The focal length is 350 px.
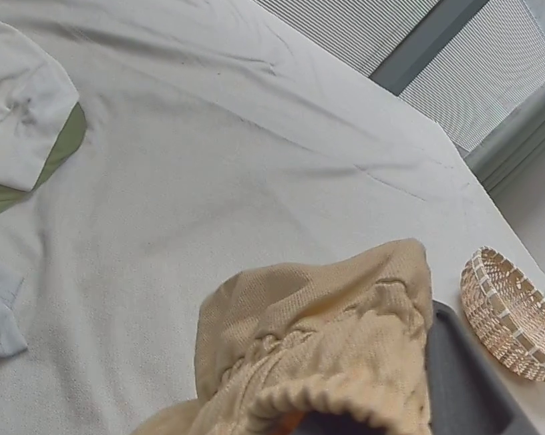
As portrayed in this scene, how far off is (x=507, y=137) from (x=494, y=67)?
42.0 cm

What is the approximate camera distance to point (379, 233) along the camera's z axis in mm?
558

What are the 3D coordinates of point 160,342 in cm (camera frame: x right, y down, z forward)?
(-9.2, 10.0, 28.9)

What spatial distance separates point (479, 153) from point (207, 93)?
161.0cm

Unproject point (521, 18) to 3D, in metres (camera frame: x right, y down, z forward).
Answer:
(1.052, -0.855, 1.065)

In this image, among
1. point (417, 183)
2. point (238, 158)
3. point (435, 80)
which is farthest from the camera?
point (435, 80)

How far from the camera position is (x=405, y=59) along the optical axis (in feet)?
4.132

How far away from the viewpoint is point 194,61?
552 mm

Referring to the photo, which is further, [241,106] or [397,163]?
[397,163]

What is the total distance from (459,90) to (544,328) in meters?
1.210

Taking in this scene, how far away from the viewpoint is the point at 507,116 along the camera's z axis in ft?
4.854

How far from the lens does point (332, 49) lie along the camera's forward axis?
1.270 m

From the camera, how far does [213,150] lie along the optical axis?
45.8cm

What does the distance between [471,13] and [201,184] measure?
1.300m

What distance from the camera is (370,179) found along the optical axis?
66.6cm

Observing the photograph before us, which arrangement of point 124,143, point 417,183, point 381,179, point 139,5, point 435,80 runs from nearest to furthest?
point 124,143, point 139,5, point 381,179, point 417,183, point 435,80

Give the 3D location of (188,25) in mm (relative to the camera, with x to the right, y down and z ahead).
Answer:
(-179, -346, 611)

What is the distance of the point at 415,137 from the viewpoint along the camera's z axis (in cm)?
107.3

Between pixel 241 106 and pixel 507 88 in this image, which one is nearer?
pixel 241 106

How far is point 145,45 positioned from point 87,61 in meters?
0.120

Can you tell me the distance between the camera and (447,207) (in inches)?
32.22

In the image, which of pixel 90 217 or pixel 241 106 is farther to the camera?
pixel 241 106

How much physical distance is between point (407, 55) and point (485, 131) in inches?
28.28
